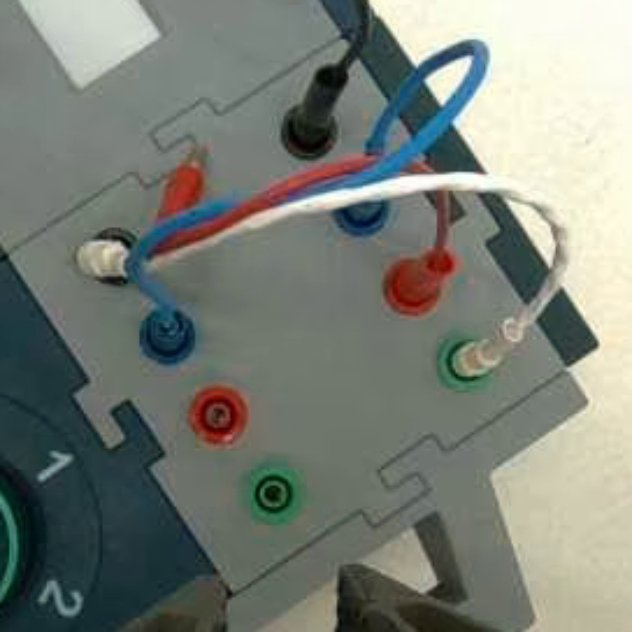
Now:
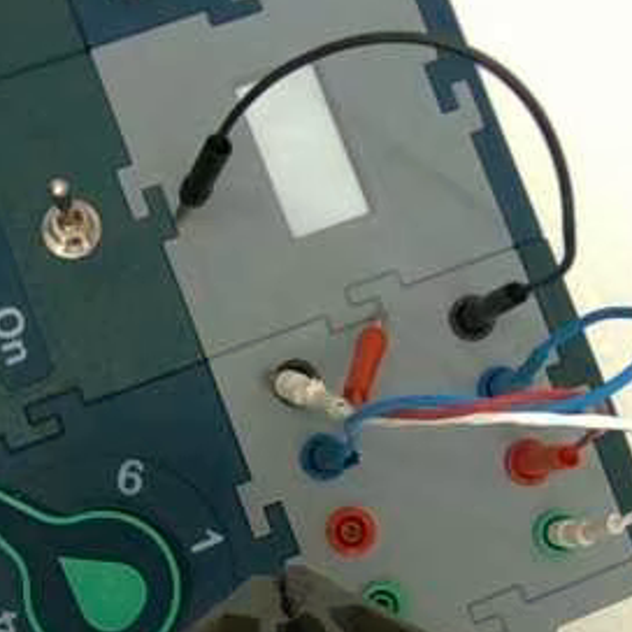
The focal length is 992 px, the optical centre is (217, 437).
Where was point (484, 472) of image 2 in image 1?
[360, 309]
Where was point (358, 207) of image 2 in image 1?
[147, 34]
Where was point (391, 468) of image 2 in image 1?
[247, 328]
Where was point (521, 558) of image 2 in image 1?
[428, 401]
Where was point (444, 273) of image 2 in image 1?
[265, 85]
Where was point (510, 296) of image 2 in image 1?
[328, 83]
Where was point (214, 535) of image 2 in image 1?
[62, 457]
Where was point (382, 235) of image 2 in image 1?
[181, 60]
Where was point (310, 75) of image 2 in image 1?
out of view
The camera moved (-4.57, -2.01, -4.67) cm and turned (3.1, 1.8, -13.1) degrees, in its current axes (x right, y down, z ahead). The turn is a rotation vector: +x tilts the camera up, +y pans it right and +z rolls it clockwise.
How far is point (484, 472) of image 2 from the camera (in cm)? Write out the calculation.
Same point in image 1: (360, 309)
Lens distortion: small
Corrected for the turn = (360, 309) rotated by (-3.1, -1.8, 13.1) degrees = (347, 395)
Shift in x = 347 - 484 = -137 px
Pixels from centre = 347 - 217 = 130 px
Depth = (focal length * move right - pixels from centre * move ahead) / shift = (992 * (-4.57) - 130 * (-4.67)) / (-137) = (-4533.44 - (-607.1)) / (-137) = -3926.34 / (-137) = 28.7 cm
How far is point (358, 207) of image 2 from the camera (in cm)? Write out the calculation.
Same point in image 1: (147, 34)
Lens distortion: small
Corrected for the turn = (147, 34) rotated by (-3.1, -1.8, 13.1) degrees = (203, 86)
Shift in x = 203 - 358 = -155 px
Pixels from centre = 203 - 217 = -14 px
Depth = (focal length * move right - pixels from centre * move ahead) / shift = (992 * (-4.57) - (-14) * (-4.67)) / (-155) = (-4533.44 - 65.38) / (-155) = -4598.82 / (-155) = 29.7 cm
